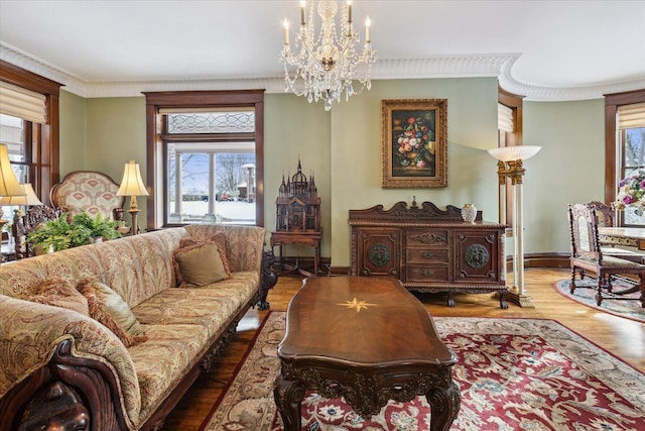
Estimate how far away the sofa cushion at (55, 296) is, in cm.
141.2
